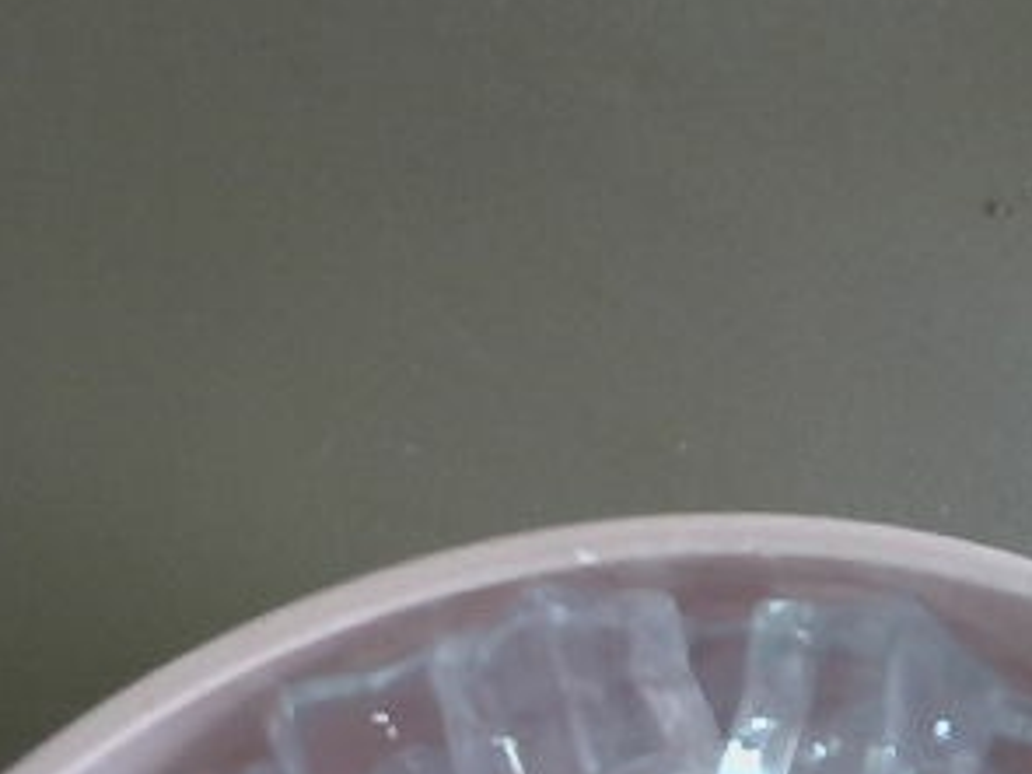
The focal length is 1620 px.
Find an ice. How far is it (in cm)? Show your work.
Pixel: (865, 712)
Endpoints: (742, 696), (981, 751)
Apparent size = sqrt((981 - 742)^2 + (751 - 696)^2) = 245 px
True size ≈ 2.5 cm
Depth = focal length * true size / apparent size = 1620 * 2.5 / 245 = 16.5 cm
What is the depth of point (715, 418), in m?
0.248
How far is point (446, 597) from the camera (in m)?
0.151
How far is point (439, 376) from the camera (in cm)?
24.2
